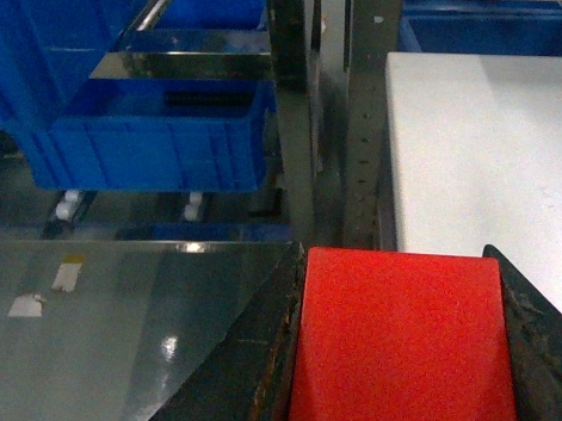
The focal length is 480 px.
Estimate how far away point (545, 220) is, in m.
0.326
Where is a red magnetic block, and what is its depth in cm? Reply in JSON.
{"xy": [400, 336], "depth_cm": 7.6}
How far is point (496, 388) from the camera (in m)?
0.076
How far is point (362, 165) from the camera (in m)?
0.695
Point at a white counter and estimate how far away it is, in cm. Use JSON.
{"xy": [553, 163], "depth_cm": 35.7}
